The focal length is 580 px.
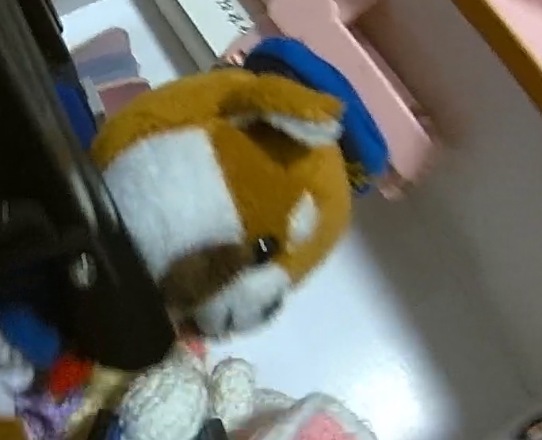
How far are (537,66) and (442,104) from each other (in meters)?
0.057

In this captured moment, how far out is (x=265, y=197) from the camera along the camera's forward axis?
4.71 inches

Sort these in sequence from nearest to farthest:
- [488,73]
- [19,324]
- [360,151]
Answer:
[19,324], [360,151], [488,73]

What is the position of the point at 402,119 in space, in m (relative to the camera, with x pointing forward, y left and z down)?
(0.227, -0.052, -0.040)

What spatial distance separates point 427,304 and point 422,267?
0.057 feet

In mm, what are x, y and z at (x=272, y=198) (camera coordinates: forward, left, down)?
(120, 0, -4)

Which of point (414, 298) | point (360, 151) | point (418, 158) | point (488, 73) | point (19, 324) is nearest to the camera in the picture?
point (19, 324)

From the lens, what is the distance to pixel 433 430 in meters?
0.247

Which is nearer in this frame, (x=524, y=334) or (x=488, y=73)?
(x=488, y=73)

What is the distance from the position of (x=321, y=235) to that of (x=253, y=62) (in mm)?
48

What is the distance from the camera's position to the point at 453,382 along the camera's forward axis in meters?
0.257

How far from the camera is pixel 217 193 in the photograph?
11.6 cm

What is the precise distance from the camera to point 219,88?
0.123 meters

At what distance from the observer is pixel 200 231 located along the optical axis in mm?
117

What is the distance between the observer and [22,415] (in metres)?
0.126

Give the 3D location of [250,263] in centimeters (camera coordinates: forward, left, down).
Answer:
(12.3, 0.4, 0.9)

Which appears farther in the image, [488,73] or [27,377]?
[488,73]

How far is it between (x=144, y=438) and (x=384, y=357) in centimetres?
15.4

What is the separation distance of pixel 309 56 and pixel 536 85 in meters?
0.095

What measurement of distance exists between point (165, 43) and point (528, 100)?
18.7 cm

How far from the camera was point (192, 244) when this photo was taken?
117mm

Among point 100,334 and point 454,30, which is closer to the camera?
point 100,334

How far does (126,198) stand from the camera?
114mm
